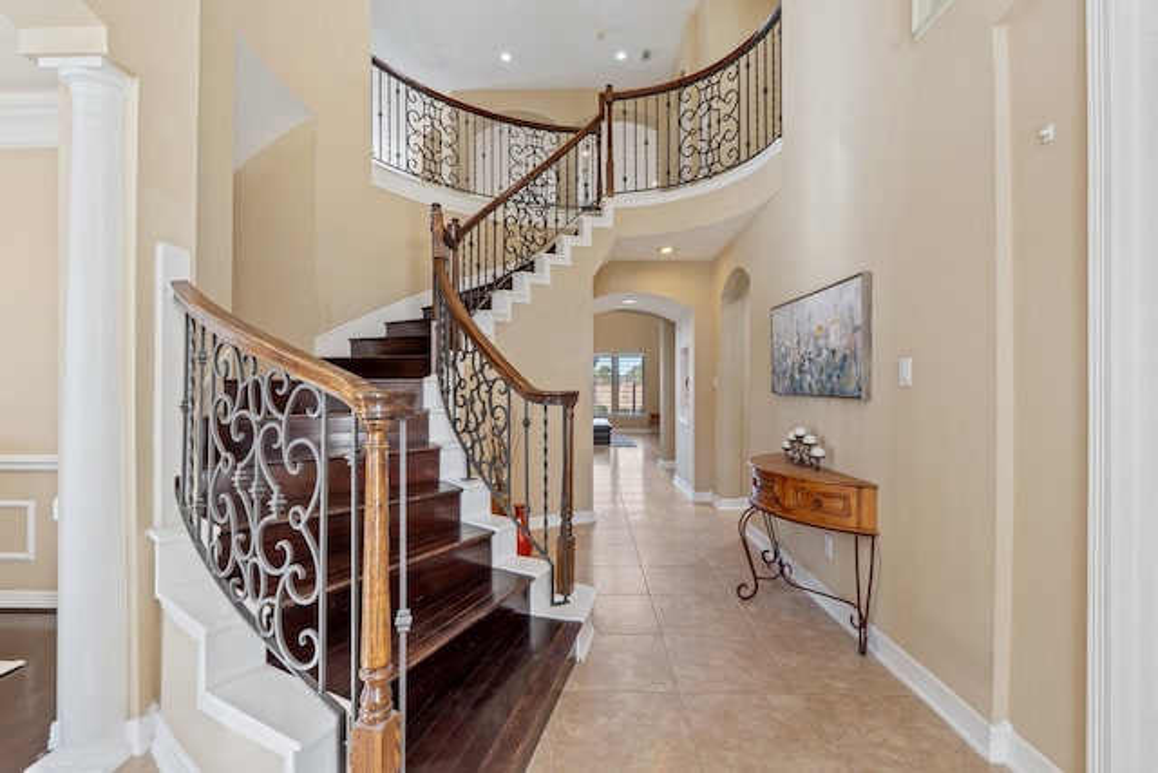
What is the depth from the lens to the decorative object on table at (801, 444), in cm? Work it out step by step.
Edge pixels: (781, 448), (825, 449)
Actual size across the line of sight ≈ 25.6 cm
Size in the image = sqrt((825 - 781)^2 + (449 - 448)^2) = 44 px
Focal length ≈ 510 px
Depth = focal length * actual size / size in the image = 510 * 25.6 / 44 = 296.7 cm
